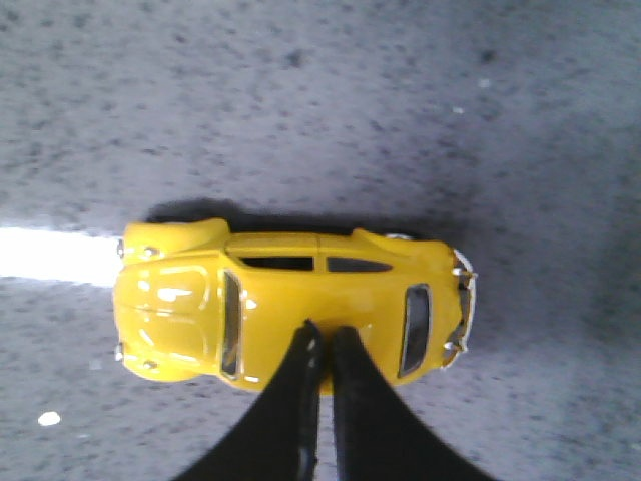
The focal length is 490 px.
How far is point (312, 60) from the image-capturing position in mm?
150

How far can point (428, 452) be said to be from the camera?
0.224 ft

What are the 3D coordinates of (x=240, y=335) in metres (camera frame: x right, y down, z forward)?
(-0.021, 0.027, 0.124)

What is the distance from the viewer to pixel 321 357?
0.10m

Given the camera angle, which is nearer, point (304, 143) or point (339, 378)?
point (339, 378)

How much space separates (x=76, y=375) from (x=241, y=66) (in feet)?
0.37

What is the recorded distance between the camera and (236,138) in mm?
152

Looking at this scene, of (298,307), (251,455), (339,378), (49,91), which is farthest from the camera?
(49,91)

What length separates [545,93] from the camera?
0.16 meters

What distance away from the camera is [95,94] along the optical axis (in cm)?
14.7

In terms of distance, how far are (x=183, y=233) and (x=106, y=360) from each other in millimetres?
60

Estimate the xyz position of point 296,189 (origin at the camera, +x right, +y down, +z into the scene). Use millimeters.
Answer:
(-9, -13, 156)

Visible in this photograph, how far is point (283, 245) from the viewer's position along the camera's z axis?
0.13 meters

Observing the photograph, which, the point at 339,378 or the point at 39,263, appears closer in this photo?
the point at 339,378

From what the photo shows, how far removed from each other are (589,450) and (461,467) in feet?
0.48

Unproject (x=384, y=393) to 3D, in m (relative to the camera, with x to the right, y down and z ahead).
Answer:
(0.010, 0.028, 0.085)

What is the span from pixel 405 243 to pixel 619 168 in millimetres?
82

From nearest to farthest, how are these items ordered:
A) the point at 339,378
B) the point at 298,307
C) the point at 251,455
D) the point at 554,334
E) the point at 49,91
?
the point at 251,455 < the point at 339,378 < the point at 298,307 < the point at 49,91 < the point at 554,334

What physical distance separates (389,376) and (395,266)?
1.13 inches

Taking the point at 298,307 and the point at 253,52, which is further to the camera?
the point at 253,52

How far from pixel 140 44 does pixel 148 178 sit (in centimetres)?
3.9

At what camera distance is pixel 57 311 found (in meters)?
0.16

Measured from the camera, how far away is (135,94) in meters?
0.15
